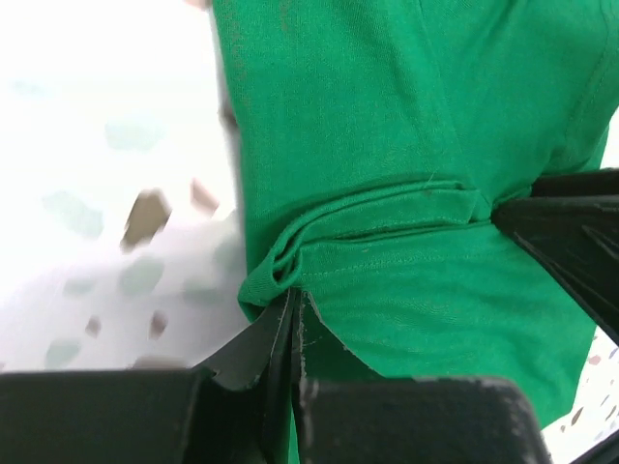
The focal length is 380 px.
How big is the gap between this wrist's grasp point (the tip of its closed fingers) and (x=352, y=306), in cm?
2.7

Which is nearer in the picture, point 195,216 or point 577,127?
point 195,216

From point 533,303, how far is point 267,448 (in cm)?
20.4

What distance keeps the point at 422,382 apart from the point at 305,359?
5.2cm

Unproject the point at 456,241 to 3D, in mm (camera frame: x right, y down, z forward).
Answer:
(64, 3, 171)

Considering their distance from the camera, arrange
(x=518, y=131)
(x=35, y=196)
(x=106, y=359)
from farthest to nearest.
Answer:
(x=518, y=131), (x=106, y=359), (x=35, y=196)

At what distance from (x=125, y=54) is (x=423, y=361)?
0.591ft

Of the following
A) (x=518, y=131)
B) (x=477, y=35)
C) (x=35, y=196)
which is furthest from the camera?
(x=518, y=131)

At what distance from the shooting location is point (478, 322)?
0.655 feet

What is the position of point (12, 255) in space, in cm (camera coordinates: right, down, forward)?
(-8.8, 0.6, 10.8)

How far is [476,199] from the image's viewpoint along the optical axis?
16.9cm

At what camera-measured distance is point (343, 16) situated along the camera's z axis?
0.419 ft

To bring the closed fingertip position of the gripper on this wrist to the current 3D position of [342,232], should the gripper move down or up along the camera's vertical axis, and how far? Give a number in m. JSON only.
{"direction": "up", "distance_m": 0.025}

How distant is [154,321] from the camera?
133 millimetres

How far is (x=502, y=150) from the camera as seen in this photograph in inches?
6.94

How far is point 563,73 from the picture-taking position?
18.3 cm

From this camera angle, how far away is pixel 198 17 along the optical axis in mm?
112

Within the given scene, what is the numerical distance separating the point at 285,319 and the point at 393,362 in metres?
0.094

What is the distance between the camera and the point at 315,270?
0.146 meters

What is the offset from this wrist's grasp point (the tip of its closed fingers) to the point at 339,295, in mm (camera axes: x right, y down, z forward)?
(18, 0, 7)

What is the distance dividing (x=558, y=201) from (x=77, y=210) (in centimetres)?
17.9

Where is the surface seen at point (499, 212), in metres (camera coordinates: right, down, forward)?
(0.086, -0.011, 0.175)

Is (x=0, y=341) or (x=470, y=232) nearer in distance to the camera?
(x=0, y=341)

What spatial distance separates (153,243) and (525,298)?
19.6 cm

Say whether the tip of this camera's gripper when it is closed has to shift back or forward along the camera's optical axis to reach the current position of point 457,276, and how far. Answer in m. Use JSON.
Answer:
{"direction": "forward", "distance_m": 0.033}

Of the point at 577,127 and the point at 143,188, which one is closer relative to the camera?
the point at 143,188

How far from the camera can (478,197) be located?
0.560 feet
